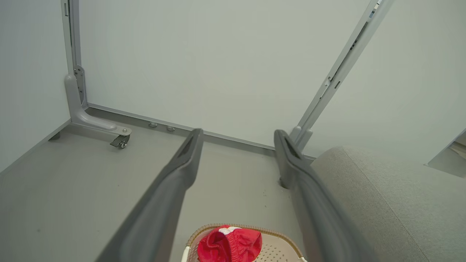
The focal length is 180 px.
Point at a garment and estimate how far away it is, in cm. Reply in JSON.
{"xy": [232, 243], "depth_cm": 38.3}
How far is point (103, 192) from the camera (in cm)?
55.0
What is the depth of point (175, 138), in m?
0.864
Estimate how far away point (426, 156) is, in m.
1.067
